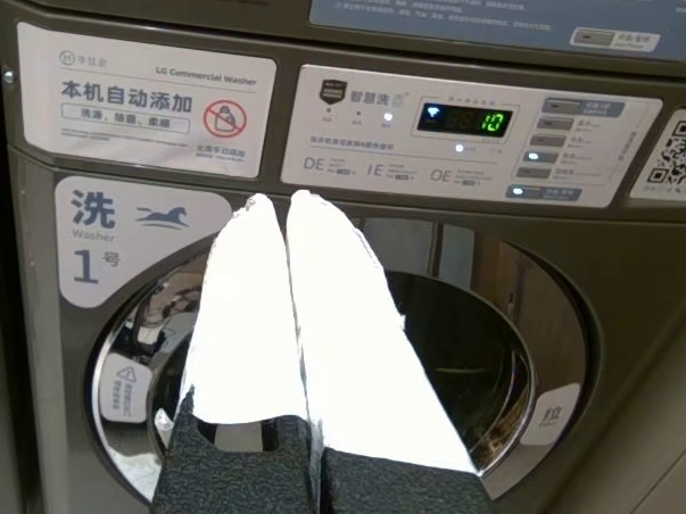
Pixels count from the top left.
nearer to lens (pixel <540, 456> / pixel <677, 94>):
Pixel <677, 94>.
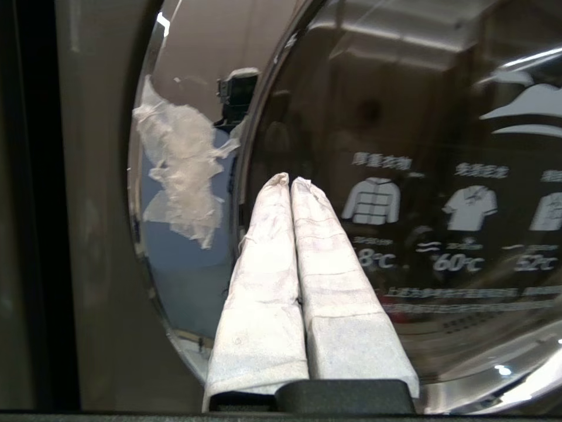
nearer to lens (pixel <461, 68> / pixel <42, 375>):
Pixel <461, 68>.
